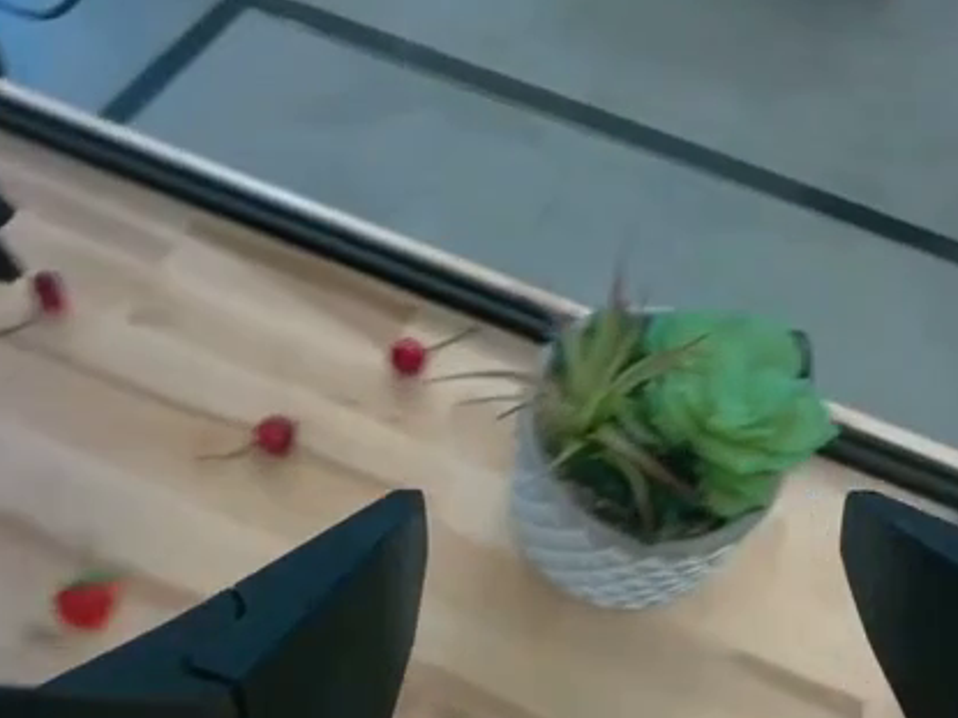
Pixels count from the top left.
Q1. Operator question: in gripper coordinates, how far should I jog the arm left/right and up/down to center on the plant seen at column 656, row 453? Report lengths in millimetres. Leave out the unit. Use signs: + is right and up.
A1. [19, -78]

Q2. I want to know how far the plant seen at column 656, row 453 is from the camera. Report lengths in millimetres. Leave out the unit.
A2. 315

